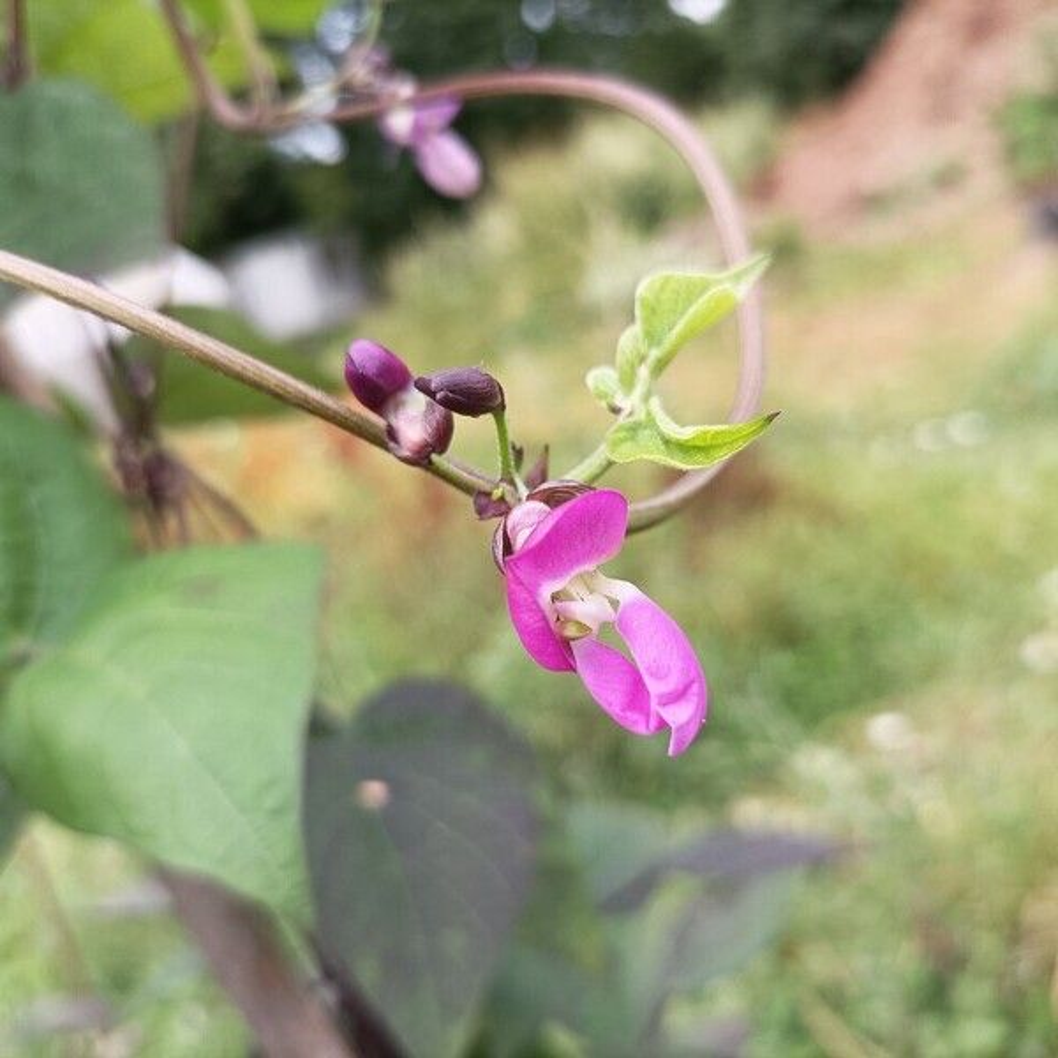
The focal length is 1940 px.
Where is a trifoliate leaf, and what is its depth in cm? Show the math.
Pixel: (679, 439)
Endpoints: (607, 441), (766, 429)
Span in pixels = √((766 - 607)² + (441 - 429)²) = 159 px
Actual span ≈ 1.6 cm
Depth = focal length × actual span / span in pixels = 1940 × 1.6 / 159 = 19.5 cm
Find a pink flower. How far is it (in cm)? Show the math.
Pixel: (589, 605)
Endpoints: (522, 503), (688, 743)
Span in pixels = √((688 - 522)² + (743 - 503)²) = 292 px
Actual span ≈ 2.8 cm
Depth = focal length × actual span / span in pixels = 1940 × 2.8 / 292 = 18.6 cm
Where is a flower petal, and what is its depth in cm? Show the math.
Pixel: (663, 665)
Endpoints: (630, 584), (693, 739)
Span in pixels = √((693 - 630)² + (739 - 584)²) = 167 px
Actual span ≈ 1.6 cm
Depth = focal length × actual span / span in pixels = 1940 × 1.6 / 167 = 18.6 cm
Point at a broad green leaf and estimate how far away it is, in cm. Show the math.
Pixel: (418, 856)
Endpoints: (418, 1053), (422, 683)
Span in pixels = √((422 - 418)² + (1053 - 683)²) = 370 px
Actual span ≈ 6.4 cm
Depth = focal length × actual span / span in pixels = 1940 × 6.4 / 370 = 33.6 cm
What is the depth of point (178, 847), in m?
0.259
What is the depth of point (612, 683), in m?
0.185
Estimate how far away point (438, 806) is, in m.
0.344
